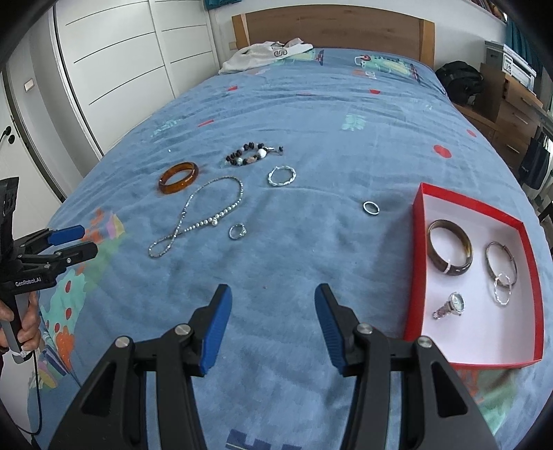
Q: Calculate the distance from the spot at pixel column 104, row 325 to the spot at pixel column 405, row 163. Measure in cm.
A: 49.6 cm
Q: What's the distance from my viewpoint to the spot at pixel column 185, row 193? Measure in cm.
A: 29.8 cm
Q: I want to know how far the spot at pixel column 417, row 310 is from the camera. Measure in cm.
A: 13.8 cm
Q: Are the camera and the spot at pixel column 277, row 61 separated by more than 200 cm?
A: nope
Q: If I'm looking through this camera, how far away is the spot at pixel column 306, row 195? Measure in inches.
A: 10.0 in
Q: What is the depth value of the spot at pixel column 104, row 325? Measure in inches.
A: 7.3 in
